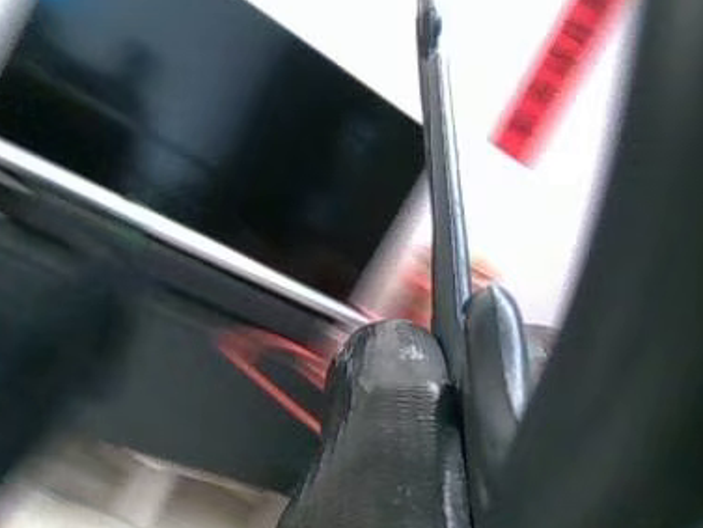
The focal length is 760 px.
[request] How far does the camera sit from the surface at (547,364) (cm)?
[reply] From the lens, the surface at (547,364) is about 8.3 cm away.
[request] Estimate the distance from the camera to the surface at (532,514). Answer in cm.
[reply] Measured from the camera, the surface at (532,514) is 8.3 cm away.
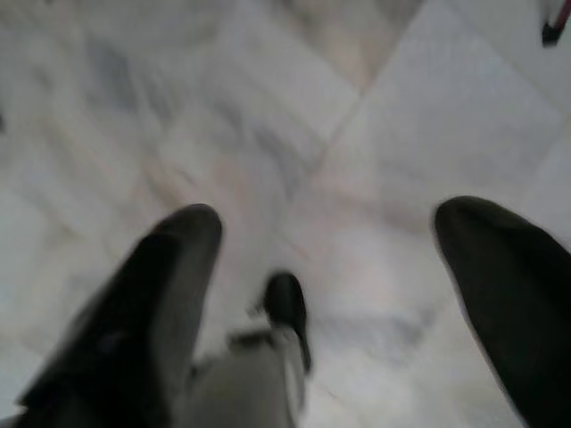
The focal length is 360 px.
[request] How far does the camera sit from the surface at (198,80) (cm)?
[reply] From the lens, the surface at (198,80) is about 65.4 cm away.
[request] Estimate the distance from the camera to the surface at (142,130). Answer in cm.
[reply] Measured from the camera, the surface at (142,130) is 67.1 cm away.
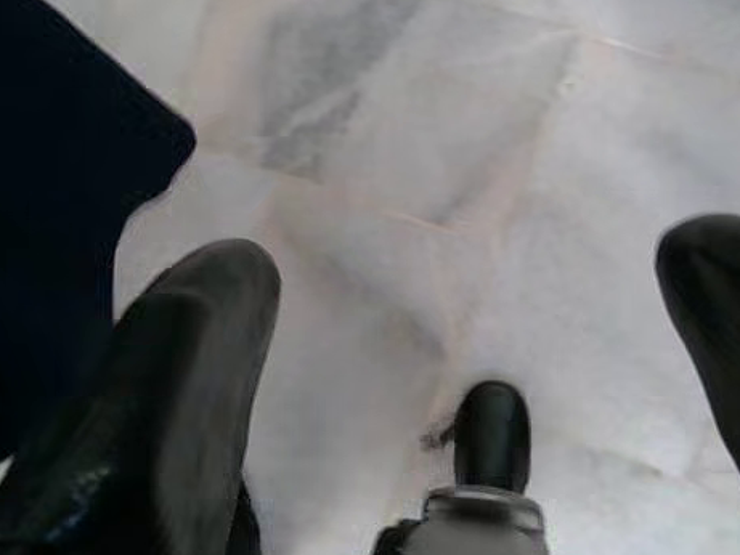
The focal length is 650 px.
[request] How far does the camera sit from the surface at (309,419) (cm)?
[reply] From the lens, the surface at (309,419) is about 65.7 cm away.
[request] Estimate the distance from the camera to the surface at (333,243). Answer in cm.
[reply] Measured from the camera, the surface at (333,243) is 67.1 cm away.
